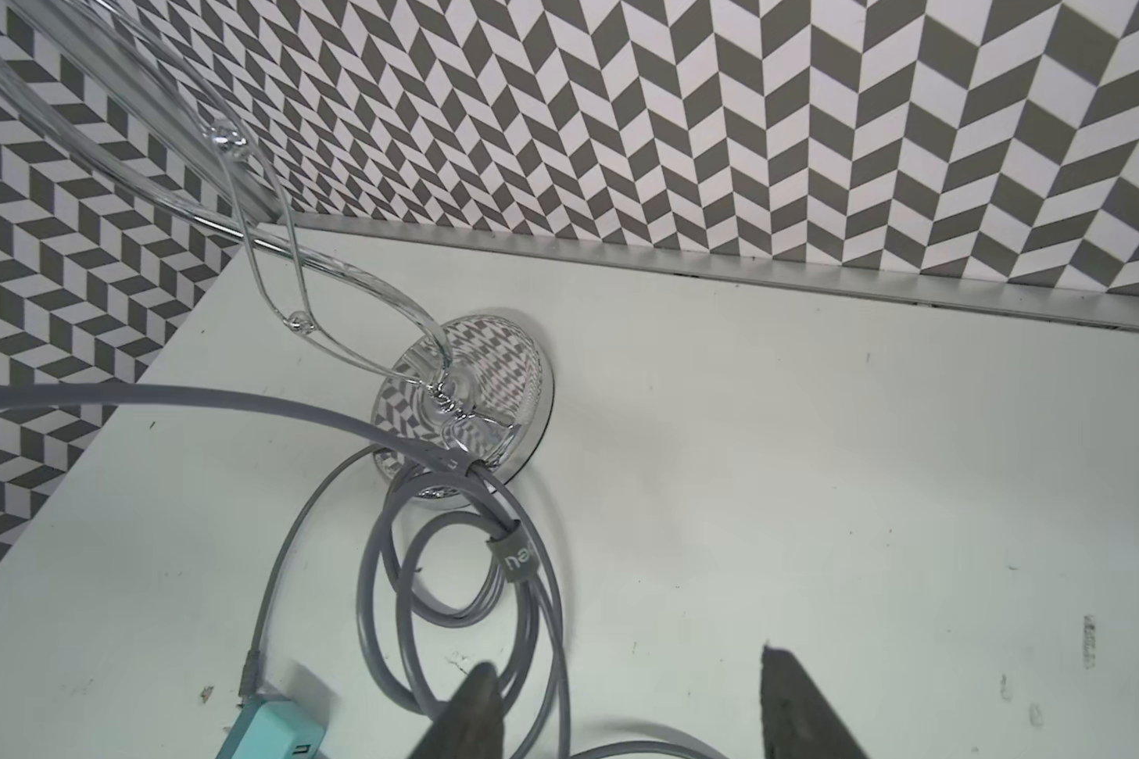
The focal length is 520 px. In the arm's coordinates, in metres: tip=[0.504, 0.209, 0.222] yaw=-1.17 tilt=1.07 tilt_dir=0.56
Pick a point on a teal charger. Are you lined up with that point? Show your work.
Teal charger: pixel (270, 749)
Going straight down, the gripper lands at: (707, 728)
Offset right in the image: about -0.242 m
Offset up in the image: about -0.012 m
Image right, in the arm's axes = (cos(yaw), sin(yaw)) = (cos(-1.17), sin(-1.17)) = (0.390, -0.921)
Image up, in the arm's axes = (-sin(yaw), cos(yaw)) = (0.921, 0.390)
Move = offset right * image right + offset up * image up = -0.242 * (0.390, -0.921) + (-0.012) * (0.921, 0.390) = (-0.105, 0.218) m
Goal = tip + move = (0.504, 0.209) + (-0.105, 0.218) = (0.399, 0.427) m
Distance to move = sqrt((-0.105)^2 + 0.218^2) = 0.242 m
Lined up (within 0.02 m)? 0.242 >= 0.02, so no
